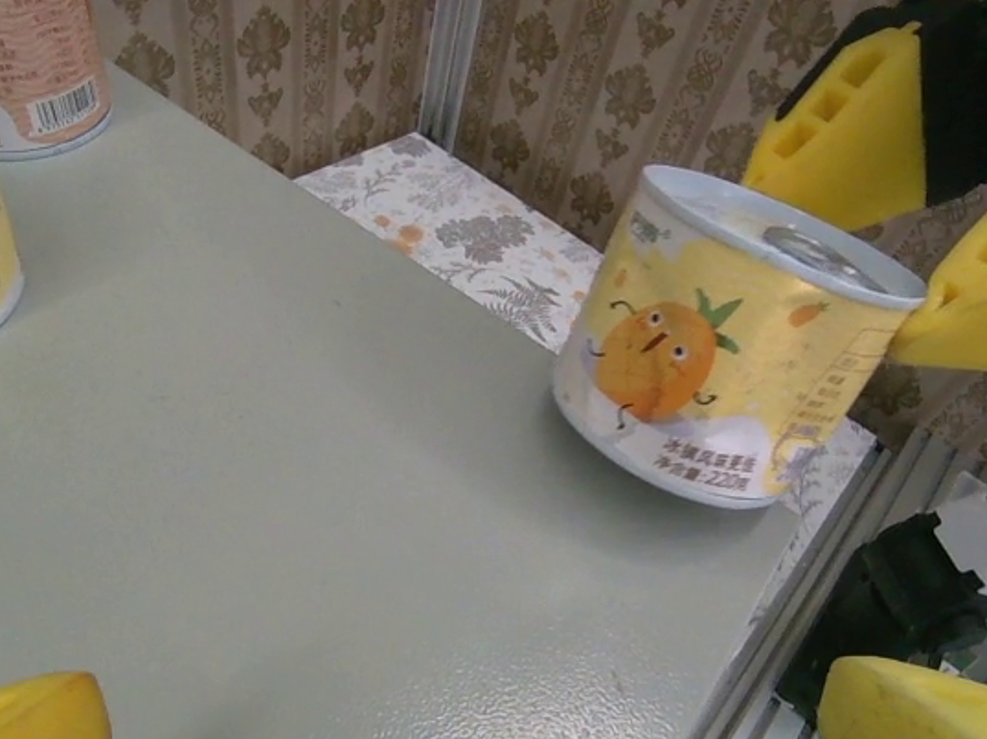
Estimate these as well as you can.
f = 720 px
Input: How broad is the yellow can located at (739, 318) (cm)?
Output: approx. 6.8 centimeters
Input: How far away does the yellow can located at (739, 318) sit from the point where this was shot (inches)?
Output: approx. 6.2 inches
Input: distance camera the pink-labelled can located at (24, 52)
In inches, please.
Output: approx. 9.2 inches
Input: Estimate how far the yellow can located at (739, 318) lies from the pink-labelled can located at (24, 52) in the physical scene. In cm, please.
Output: approx. 24.1 centimeters
